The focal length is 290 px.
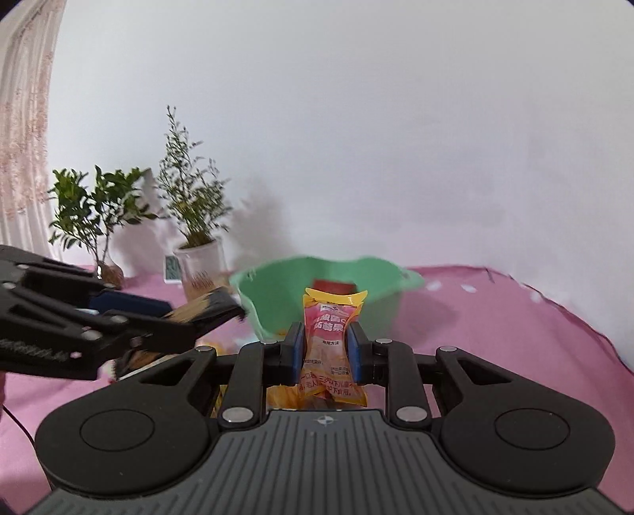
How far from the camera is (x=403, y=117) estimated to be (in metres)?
0.504

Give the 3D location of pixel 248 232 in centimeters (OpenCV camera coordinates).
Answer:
(-16.8, -5.5, 63.4)

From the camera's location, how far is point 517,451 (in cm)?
3.8

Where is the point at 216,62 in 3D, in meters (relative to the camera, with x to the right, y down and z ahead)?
(-0.240, -0.431, 0.520)

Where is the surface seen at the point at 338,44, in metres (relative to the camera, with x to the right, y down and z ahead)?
(0.026, -0.419, 0.474)

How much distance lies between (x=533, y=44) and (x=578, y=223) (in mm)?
315

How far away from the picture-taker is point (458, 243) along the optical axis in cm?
55.4

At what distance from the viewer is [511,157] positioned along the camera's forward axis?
1.563 feet

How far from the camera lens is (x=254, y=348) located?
3.72 inches

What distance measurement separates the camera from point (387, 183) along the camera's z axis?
55.0 cm

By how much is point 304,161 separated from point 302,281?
25.9cm

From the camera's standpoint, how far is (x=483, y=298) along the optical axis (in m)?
0.427

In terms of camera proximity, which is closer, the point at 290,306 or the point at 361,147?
the point at 290,306

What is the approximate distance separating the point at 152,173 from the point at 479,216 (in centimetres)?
75.4

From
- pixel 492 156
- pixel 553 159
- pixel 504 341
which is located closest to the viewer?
pixel 504 341

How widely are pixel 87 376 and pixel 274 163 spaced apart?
1.816ft

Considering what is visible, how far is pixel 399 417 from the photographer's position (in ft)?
0.181

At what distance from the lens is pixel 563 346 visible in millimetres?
269

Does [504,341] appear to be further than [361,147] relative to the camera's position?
No

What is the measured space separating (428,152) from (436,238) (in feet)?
0.560

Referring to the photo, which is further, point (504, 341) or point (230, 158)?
point (230, 158)

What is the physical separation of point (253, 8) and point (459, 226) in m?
0.650

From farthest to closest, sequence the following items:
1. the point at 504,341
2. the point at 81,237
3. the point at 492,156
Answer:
the point at 81,237 > the point at 492,156 > the point at 504,341
